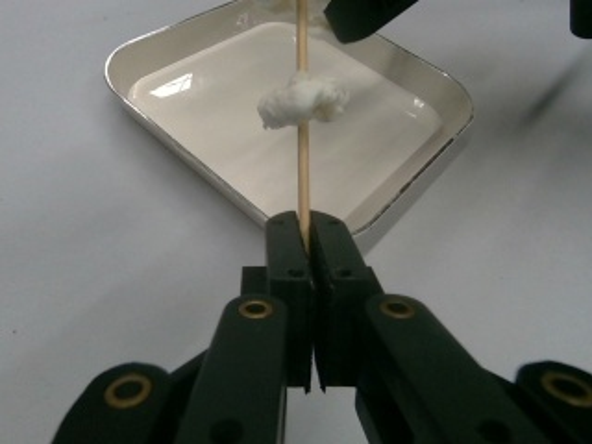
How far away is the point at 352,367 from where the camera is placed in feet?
0.25

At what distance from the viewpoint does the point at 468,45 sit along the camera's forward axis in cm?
29.8

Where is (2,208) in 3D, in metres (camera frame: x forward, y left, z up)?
(0.150, 0.117, 0.006)

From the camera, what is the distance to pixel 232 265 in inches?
6.16

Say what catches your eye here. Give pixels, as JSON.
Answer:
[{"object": "thin wooden skewer", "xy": [302, 167]}]

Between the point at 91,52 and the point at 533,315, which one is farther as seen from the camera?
the point at 91,52

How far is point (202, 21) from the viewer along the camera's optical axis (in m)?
0.22

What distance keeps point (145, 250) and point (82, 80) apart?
11.1cm

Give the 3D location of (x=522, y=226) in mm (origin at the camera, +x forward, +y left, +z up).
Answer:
(202, -108, -2)

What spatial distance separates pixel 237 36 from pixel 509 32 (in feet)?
0.71

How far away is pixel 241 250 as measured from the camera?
161mm

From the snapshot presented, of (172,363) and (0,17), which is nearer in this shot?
(172,363)

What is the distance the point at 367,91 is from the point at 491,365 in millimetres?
155

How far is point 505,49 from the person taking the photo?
0.30m

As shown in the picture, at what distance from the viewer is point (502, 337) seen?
164mm

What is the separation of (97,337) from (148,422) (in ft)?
0.32

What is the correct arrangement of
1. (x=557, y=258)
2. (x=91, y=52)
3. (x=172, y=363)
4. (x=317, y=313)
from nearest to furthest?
1. (x=317, y=313)
2. (x=172, y=363)
3. (x=557, y=258)
4. (x=91, y=52)

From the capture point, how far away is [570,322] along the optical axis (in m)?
0.17
